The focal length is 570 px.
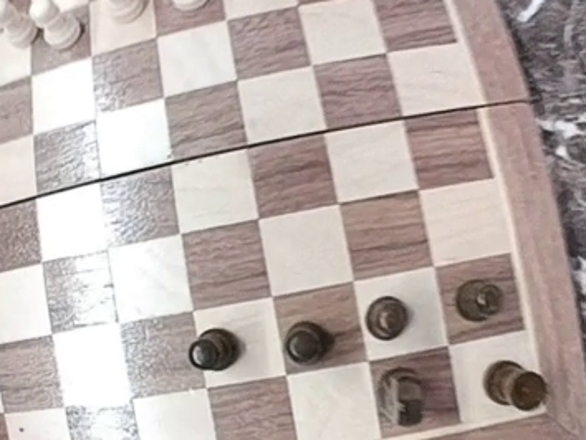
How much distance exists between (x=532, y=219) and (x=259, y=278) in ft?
0.35

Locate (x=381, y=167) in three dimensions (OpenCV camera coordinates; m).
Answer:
(0.033, -0.020, 0.213)

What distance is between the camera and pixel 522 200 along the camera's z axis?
207 millimetres

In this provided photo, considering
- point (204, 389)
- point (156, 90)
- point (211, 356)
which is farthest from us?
point (156, 90)

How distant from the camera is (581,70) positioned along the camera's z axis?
9.50 inches

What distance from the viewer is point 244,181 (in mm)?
216

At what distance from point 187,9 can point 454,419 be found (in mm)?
198

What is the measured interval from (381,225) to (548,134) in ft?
0.32

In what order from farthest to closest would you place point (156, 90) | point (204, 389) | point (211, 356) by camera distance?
point (156, 90) → point (204, 389) → point (211, 356)

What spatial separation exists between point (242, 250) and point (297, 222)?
0.02m

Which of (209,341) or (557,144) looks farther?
(557,144)

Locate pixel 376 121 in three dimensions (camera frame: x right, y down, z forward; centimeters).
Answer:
(3.2, -3.8, 21.7)

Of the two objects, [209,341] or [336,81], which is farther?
[336,81]

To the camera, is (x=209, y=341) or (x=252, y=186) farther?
(x=252, y=186)

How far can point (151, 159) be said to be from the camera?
22.1 centimetres

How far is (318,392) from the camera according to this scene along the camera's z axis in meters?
0.20

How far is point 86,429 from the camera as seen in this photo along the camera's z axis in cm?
20.5

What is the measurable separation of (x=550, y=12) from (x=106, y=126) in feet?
0.70

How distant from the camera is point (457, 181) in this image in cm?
21.0

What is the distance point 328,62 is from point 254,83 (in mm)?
31

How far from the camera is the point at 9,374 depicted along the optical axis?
0.21m

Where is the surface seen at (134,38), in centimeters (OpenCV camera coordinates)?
(-6.8, -8.0, 23.2)

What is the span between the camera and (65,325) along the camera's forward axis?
212 millimetres
